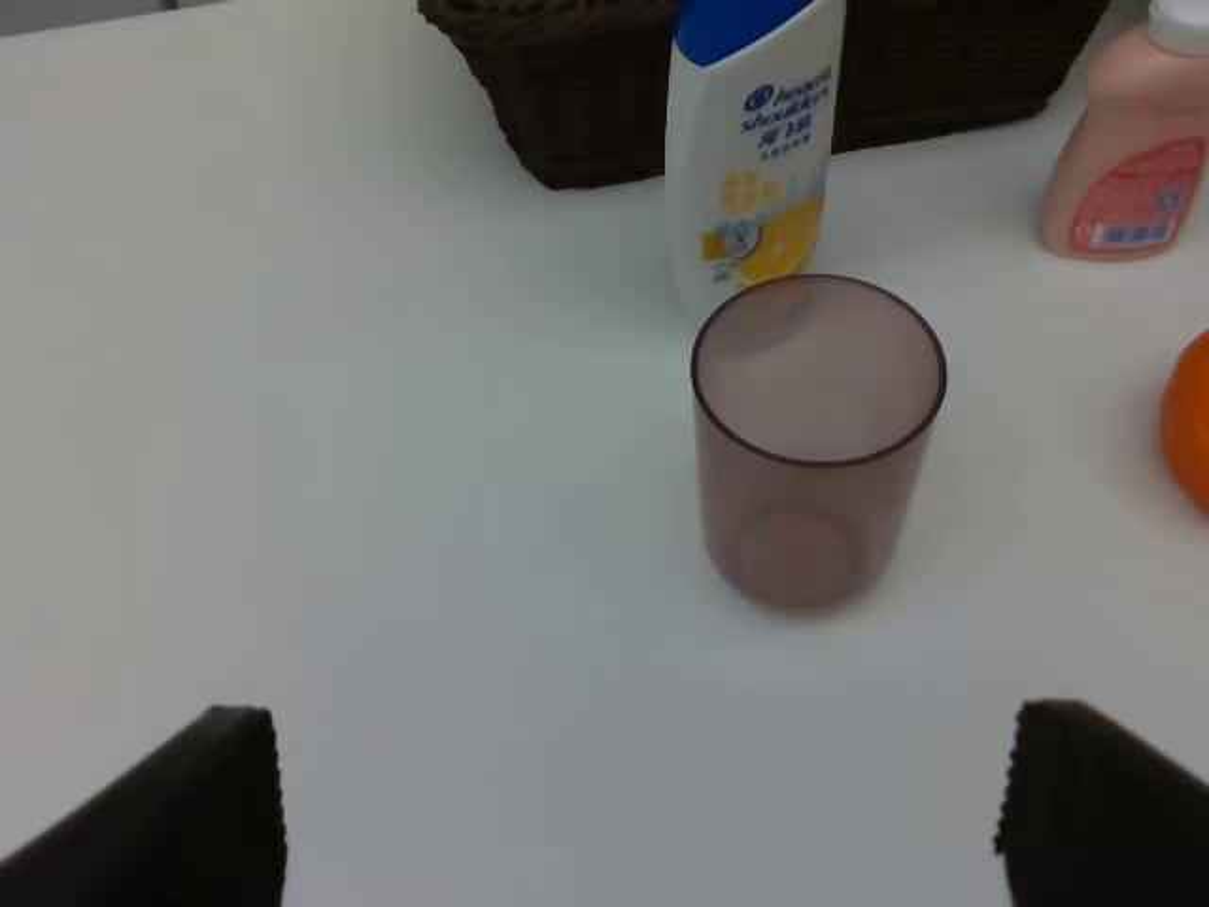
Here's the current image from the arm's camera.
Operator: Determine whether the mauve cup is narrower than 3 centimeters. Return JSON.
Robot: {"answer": false}
